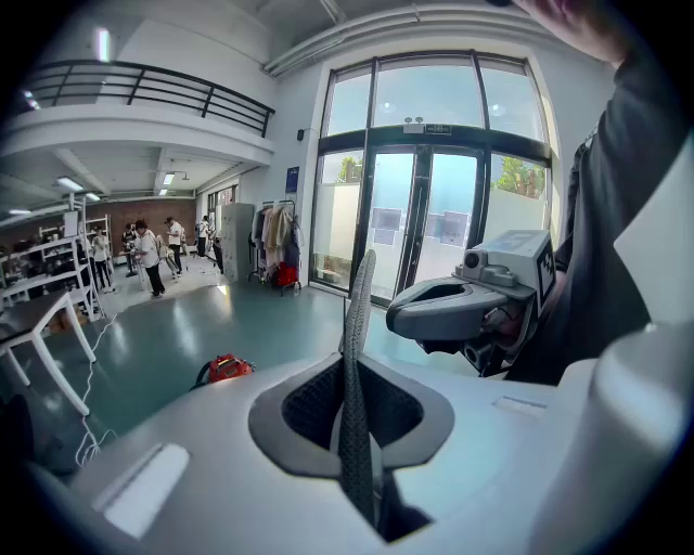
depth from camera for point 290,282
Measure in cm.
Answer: That's 264.4 cm.
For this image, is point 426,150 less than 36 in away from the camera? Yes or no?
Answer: No
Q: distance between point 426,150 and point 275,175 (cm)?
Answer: Roughly 256.8 cm in a straight line.
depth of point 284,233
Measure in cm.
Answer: The camera is 236.4 cm from point 284,233.
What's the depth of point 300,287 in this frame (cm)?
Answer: I'd say 288.4 cm.
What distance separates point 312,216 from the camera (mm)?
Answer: Around 2774 mm.
